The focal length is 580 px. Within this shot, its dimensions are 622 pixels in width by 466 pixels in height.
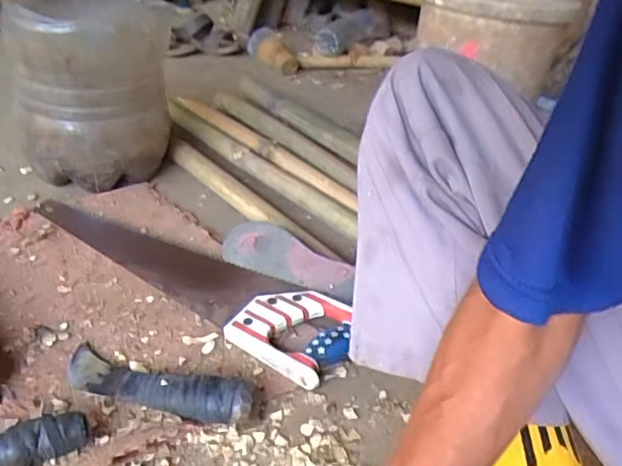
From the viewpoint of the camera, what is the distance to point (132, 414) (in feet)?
1.82

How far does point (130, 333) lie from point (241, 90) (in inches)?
31.74

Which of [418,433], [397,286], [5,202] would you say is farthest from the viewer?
[5,202]

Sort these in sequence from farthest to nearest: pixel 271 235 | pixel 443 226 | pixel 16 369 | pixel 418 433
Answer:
1. pixel 271 235
2. pixel 16 369
3. pixel 443 226
4. pixel 418 433

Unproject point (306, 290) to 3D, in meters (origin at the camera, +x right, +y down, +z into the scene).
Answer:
(-0.005, 0.070, 0.699)

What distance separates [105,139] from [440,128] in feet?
1.89

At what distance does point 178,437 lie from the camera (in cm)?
54.0

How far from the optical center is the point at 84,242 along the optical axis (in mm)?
766

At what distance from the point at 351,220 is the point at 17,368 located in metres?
0.47

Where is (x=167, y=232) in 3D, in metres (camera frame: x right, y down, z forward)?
(-0.204, -0.001, 0.813)

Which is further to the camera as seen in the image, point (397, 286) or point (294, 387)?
point (294, 387)

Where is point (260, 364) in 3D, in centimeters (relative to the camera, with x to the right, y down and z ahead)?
(-5.5, 14.3, 62.9)

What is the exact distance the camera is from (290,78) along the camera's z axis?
143.8cm

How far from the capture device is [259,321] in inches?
25.81

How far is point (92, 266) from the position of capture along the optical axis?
72.7 cm

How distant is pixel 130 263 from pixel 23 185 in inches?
11.29

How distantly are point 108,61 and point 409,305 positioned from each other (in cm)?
56.1

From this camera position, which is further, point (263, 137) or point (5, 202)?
point (263, 137)

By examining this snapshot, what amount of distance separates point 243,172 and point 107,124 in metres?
0.25

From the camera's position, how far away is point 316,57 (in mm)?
1536

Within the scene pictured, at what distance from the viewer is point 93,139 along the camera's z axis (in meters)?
0.83

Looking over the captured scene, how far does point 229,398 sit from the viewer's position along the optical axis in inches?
21.40

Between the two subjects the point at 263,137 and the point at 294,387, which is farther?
the point at 263,137
